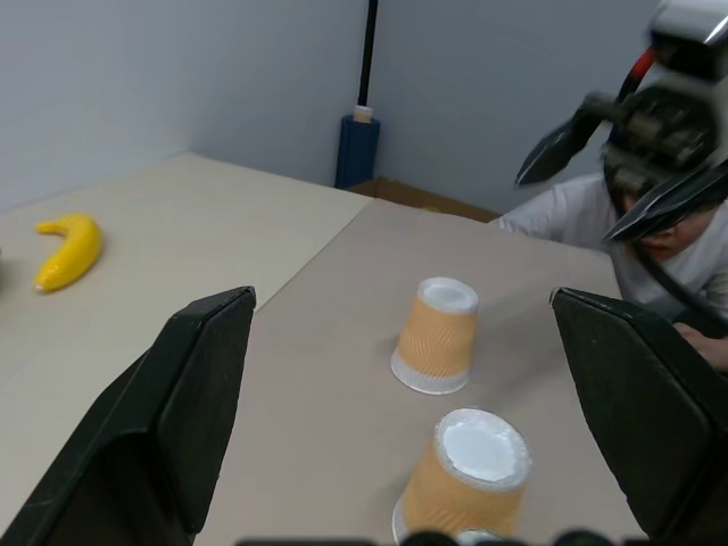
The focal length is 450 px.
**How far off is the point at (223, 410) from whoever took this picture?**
Maybe 8.1 centimetres.

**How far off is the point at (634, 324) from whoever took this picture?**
Maybe 7.5 centimetres.

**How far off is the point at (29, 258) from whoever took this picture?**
Maybe 48.6 centimetres.

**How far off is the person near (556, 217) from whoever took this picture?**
Maybe 92.3 centimetres.

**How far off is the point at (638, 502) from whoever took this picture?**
Maybe 7.2 centimetres.

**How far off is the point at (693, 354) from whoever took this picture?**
Maybe 6.8 centimetres.

